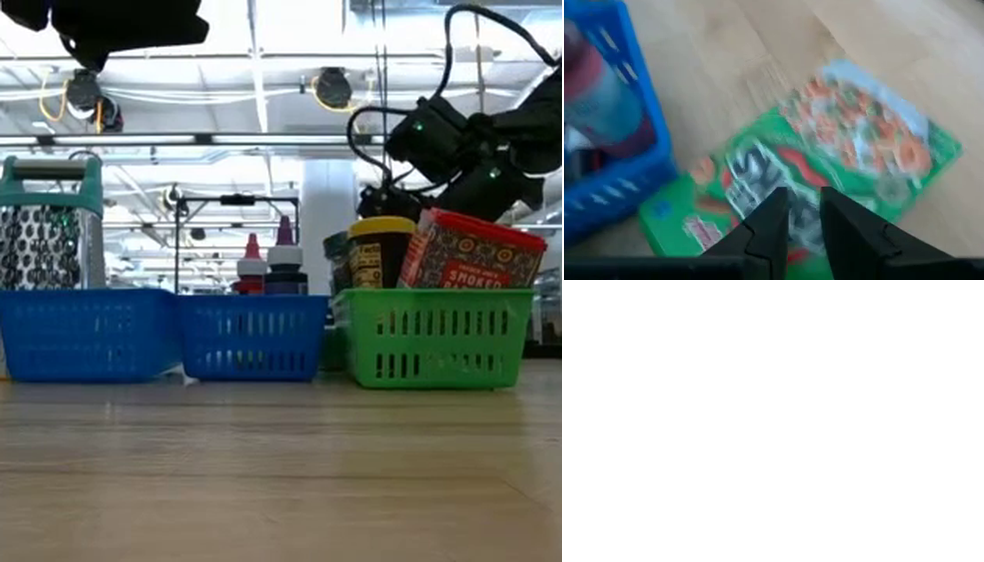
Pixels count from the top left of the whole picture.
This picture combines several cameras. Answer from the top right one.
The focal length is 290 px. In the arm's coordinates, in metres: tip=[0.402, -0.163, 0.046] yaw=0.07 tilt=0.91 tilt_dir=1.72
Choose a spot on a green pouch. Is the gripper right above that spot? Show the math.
Green pouch: pixel (862, 147)
Spot straight below the gripper: (803, 203)
Offset right in the picture ≈ 0.027 m
Offset up in the picture ≈ 0.024 m
Picture right, in the arm's axes = (cos(yaw), sin(yaw)) = (cos(0.07), sin(0.07)) = (0.998, 0.070)
Picture up, in the arm's axes = (-sin(yaw), cos(yaw)) = (-0.070, 0.998)
Move = offset right * picture right + offset up * picture up = 0.027 * (0.998, 0.070) + 0.024 * (-0.070, 0.998) = (0.025, 0.026) m
Target = tip + move = (0.402, -0.163) + (0.025, 0.026) = (0.427, -0.137) m
Length of the move = sqrt(0.025^2 + 0.026^2) = 0.036 m
Lined up (within 0.02 m)? 0.036 >= 0.02, so no
